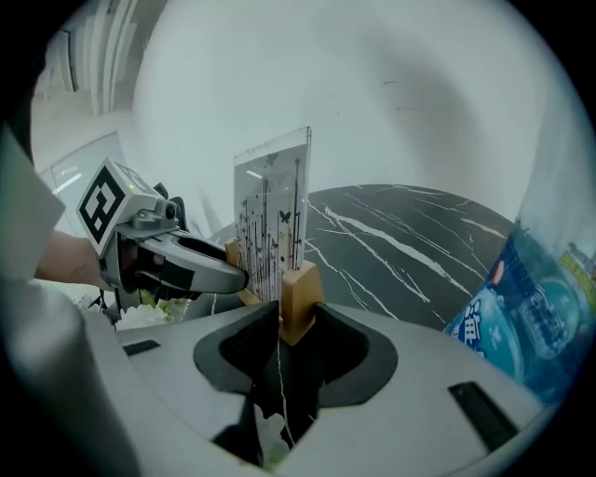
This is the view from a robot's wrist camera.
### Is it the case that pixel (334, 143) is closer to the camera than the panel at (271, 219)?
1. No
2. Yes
1

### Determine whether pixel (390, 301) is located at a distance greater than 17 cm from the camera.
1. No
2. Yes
1

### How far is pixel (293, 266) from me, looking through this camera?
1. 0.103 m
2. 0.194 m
1

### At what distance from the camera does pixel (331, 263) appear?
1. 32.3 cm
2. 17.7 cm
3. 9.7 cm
2

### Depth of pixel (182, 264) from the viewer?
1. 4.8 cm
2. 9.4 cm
2

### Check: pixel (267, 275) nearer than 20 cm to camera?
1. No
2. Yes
2

